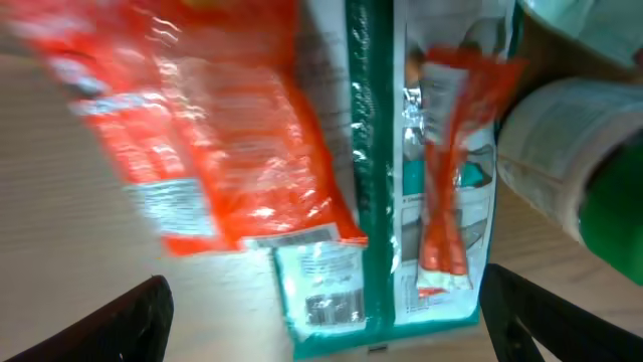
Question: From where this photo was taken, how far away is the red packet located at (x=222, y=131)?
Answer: Estimated at 12.1 centimetres.

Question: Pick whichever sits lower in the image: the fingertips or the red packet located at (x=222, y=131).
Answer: In the image, the fingertips appear lower than the red packet located at (x=222, y=131).

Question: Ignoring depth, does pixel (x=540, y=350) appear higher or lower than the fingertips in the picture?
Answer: In the picture, pixel (x=540, y=350) appears lower than the fingertips.

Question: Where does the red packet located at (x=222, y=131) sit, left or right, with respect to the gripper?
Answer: My answer: left.

